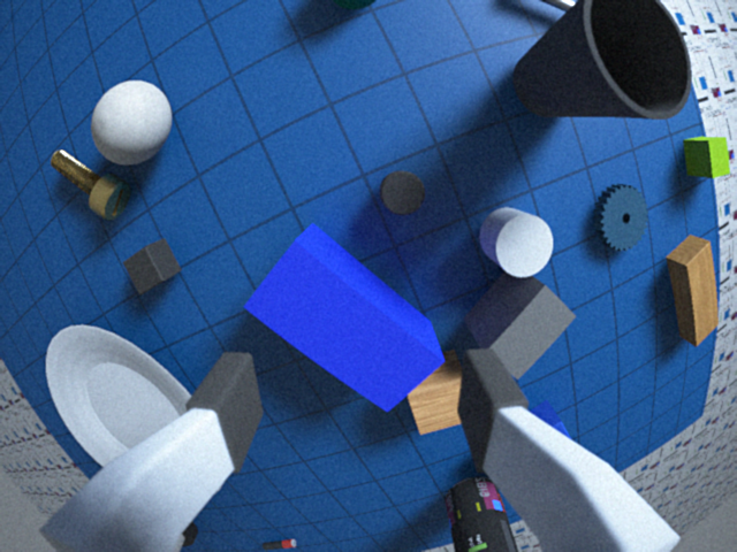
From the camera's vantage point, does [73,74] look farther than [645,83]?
Yes

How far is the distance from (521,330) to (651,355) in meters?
0.195

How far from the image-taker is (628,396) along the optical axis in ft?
0.850

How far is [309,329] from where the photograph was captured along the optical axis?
0.178 meters

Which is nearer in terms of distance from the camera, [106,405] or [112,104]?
[112,104]

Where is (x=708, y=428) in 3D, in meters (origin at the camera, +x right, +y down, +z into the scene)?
(2.327, 1.044, 1.406)

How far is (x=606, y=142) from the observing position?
193 mm

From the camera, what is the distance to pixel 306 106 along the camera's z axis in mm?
192

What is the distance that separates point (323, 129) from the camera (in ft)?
0.645

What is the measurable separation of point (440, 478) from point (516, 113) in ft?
1.012

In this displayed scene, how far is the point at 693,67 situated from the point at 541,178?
5.259 feet

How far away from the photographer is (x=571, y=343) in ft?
0.787

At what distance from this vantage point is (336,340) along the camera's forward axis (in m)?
0.180

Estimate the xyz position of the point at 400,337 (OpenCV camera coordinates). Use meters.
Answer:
(0.016, 0.032, 0.179)

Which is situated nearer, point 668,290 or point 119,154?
point 119,154

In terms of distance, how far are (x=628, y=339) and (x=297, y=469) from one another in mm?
316

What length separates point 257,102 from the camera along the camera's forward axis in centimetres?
19.1

